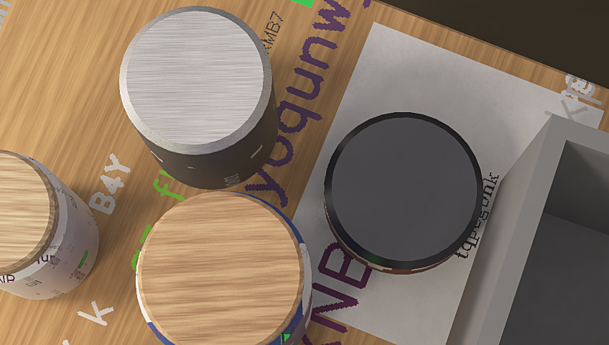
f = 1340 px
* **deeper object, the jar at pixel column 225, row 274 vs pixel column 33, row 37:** pixel column 33, row 37
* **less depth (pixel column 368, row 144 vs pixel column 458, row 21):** pixel column 368, row 144
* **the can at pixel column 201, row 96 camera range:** 64 cm
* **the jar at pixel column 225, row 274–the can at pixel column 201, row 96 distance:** 9 cm
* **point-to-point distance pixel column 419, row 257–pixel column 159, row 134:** 16 cm
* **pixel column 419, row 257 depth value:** 70 cm
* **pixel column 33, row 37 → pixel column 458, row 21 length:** 76 cm
